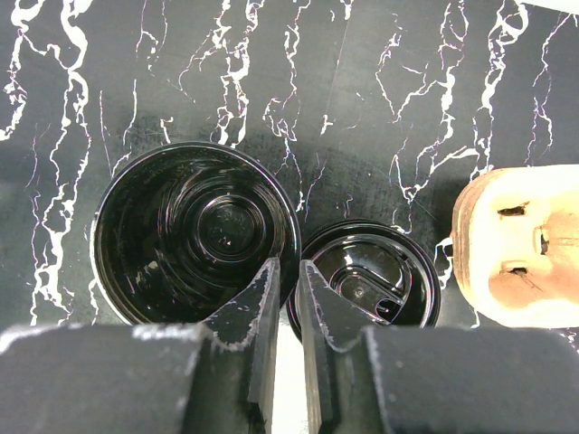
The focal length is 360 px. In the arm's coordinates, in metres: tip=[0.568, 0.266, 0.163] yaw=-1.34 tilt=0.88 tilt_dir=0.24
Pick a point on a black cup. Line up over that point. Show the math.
Black cup: pixel (190, 221)
Going straight down, the gripper lands at: (289, 263)
Offset right in the picture ~ -0.061 m
Offset up in the picture ~ 0.020 m
Picture right, in the arm's axes = (cos(yaw), sin(yaw)) = (cos(-1.34), sin(-1.34)) = (0.229, -0.973)
Picture up, in the arm's axes = (-sin(yaw), cos(yaw)) = (0.973, 0.229)
Move = offset right * picture right + offset up * picture up = -0.061 * (0.229, -0.973) + 0.020 * (0.973, 0.229) = (0.005, 0.064) m
New position = tip + move = (0.568, 0.266) + (0.005, 0.064) = (0.573, 0.330) m
Distance to move = sqrt(0.005**2 + 0.064**2) = 0.064 m
Lined up to begin with (within 0.02 m)? 0.064 >= 0.02, so no
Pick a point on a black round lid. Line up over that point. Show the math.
Black round lid: pixel (368, 261)
Going straight down, the gripper lands at: (289, 263)
Offset right in the picture ~ 0.049 m
Offset up in the picture ~ -0.006 m
Picture right, in the arm's axes = (cos(yaw), sin(yaw)) = (cos(-1.34), sin(-1.34)) = (0.229, -0.973)
Picture up, in the arm's axes = (-sin(yaw), cos(yaw)) = (0.973, 0.229)
Move = offset right * picture right + offset up * picture up = 0.049 * (0.229, -0.973) + (-0.006) * (0.973, 0.229) = (0.005, -0.049) m
New position = tip + move = (0.568, 0.266) + (0.005, -0.049) = (0.573, 0.217) m
Distance to move = sqrt(0.005**2 + (-0.049)**2) = 0.049 m
Lined up to begin with (within 0.02 m)? 0.049 >= 0.02, so no
